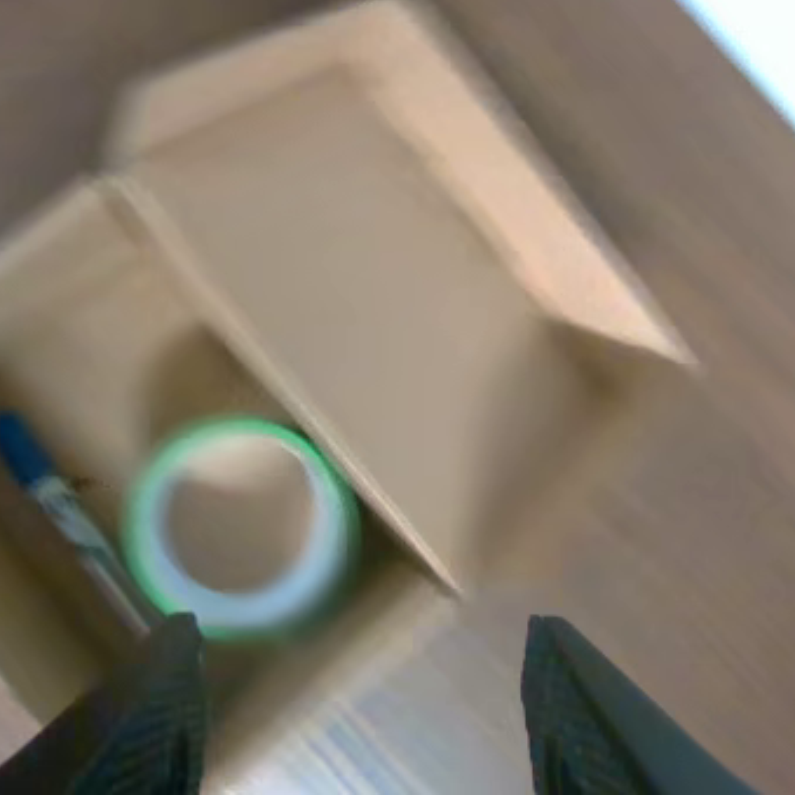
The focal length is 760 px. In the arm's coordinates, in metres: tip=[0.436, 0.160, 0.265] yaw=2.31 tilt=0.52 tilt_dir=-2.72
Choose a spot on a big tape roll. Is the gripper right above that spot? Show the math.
Big tape roll: at (242, 517)
Going straight down, the gripper lands at: (268, 480)
Error right in the image ≈ -0.013 m
Error up in the image ≈ -0.017 m
Image right, in the arm's axes = (cos(yaw), sin(yaw)) = (cos(2.31), sin(2.31)) = (-0.674, 0.739)
Image up, in the arm's axes = (-sin(yaw), cos(yaw)) = (-0.739, -0.674)
Move = error right × image right + error up × image up = -0.013 × (-0.674, 0.739) + (-0.017) × (-0.739, -0.674) = (0.021, 0.002) m
Target = tip + move = (0.436, 0.160) + (0.021, 0.002) = (0.457, 0.162) m
Length of the move = √(0.021² + 0.002²) = 0.021 m
Lined up (within 0.02 m)? 0.021 ≥ 0.02, so no
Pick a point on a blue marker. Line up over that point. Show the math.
Blue marker: at (8, 432)
Going straight down, the gripper lands at: (268, 480)
Error right in the image ≈ -0.117 m
Error up in the image ≈ 0.023 m
Image right, in the arm's axes = (cos(yaw), sin(yaw)) = (cos(2.31), sin(2.31)) = (-0.674, 0.739)
Image up, in the arm's axes = (-sin(yaw), cos(yaw)) = (-0.739, -0.674)
Move = error right × image right + error up × image up = -0.117 × (-0.674, 0.739) + 0.023 × (-0.739, -0.674) = (0.062, -0.102) m
Target = tip + move = (0.436, 0.160) + (0.062, -0.102) = (0.498, 0.058) m
Length of the move = √(0.062² + (-0.102)²) = 0.119 m
Lined up before the move (within 0.02 m)? 0.119 ≥ 0.02, so no
